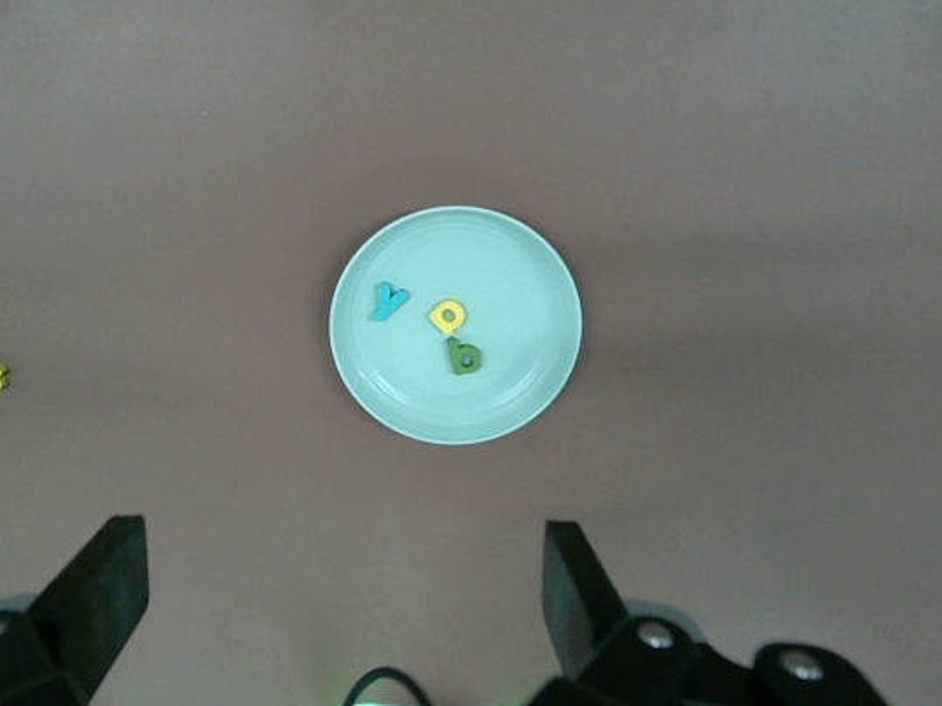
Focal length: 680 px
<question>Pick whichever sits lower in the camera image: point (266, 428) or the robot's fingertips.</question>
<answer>the robot's fingertips</answer>
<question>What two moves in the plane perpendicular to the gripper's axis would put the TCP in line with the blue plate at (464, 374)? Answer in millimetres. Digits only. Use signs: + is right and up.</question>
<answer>[+72, -59]</answer>
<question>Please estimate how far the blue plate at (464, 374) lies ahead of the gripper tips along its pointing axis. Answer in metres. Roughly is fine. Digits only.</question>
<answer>0.40</answer>
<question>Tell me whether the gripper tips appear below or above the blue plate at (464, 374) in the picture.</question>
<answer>below</answer>
